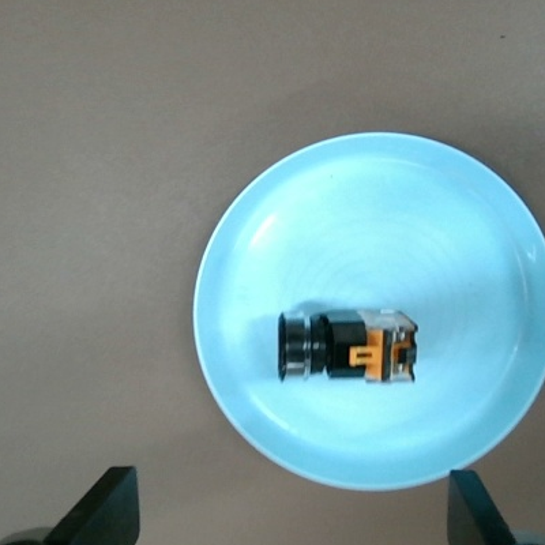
Q: Give a pixel on a switch, and its distance along the optical axis in centimeters. Answer 'not visible' if you can't see it.
A: (350, 346), 24.9 centimetres
Q: Along the hand's own axes, what displacement gets it to the plate at (458, 224) in centimeters? Answer 'not visible' if you can't see it.
A: My fingers reach the plate at (458, 224) once I move 7.8 centimetres right, 9.1 centimetres up and 11.7 centimetres forward.
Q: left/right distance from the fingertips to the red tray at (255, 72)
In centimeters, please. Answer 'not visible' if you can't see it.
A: not visible
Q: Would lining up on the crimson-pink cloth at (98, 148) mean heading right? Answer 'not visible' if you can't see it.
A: not visible
